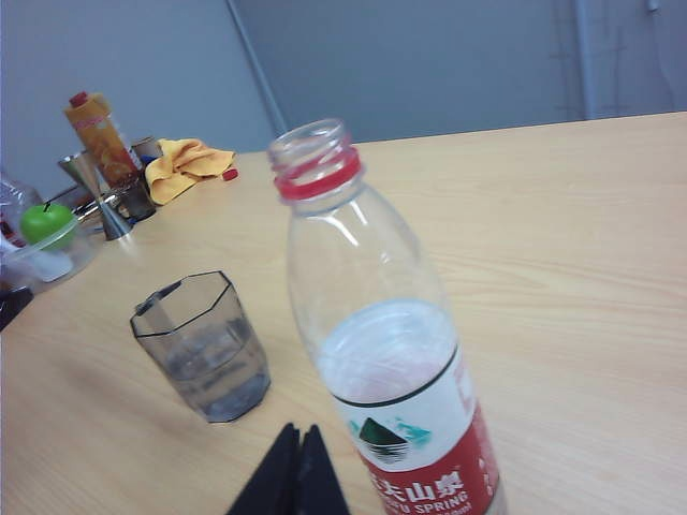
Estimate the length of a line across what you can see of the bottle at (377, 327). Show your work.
Real size ~ 5.8 cm
Endpoints: (308, 349), (447, 306)
Apparent size = sqrt((447 - 308)**2 + (349 - 306)**2) = 145 px
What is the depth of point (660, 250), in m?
0.41
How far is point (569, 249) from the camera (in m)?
0.45
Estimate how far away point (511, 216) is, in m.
0.53
